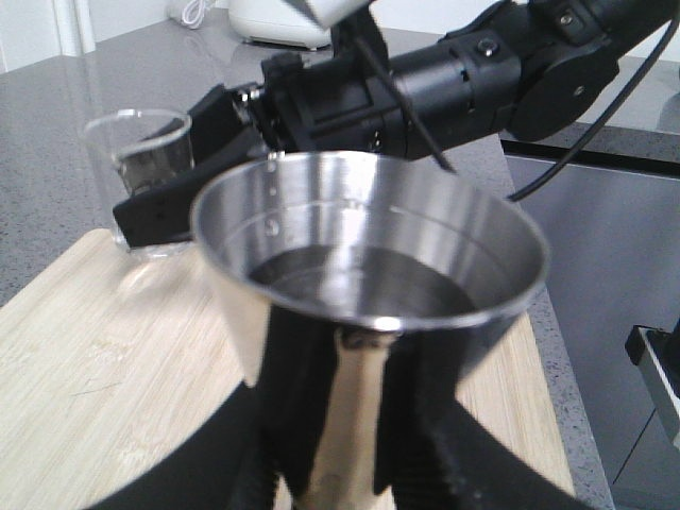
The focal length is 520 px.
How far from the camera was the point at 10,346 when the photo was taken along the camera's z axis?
0.25 meters

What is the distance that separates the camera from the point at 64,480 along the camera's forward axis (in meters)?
0.19

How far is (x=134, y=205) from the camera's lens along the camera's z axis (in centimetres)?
22.8

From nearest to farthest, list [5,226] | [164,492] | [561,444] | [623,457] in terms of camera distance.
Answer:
[164,492], [561,444], [5,226], [623,457]

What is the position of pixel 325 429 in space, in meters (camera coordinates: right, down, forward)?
(-0.002, 0.028, 0.076)

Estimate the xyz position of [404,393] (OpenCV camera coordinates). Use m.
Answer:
(0.008, 0.021, 0.069)

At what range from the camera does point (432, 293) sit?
10.3 cm

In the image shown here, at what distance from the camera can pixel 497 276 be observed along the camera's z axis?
0.09 m

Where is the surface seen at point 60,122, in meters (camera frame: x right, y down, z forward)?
(-0.291, -0.115, 0.549)

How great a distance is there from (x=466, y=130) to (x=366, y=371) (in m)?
0.23

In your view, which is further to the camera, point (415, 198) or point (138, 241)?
point (138, 241)

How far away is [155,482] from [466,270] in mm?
62

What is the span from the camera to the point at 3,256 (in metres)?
0.34

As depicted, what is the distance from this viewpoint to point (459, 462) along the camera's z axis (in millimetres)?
72

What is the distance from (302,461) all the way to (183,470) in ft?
0.08

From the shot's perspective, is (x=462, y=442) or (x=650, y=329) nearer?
(x=462, y=442)

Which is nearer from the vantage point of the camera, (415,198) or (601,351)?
(415,198)

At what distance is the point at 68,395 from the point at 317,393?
200 mm

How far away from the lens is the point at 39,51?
2.413 feet

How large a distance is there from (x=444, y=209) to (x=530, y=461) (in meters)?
0.16

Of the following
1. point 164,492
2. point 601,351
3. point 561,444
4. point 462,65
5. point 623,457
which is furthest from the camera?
point 623,457

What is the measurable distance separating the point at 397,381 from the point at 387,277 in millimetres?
43

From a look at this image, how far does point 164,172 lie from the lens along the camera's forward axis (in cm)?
23.9
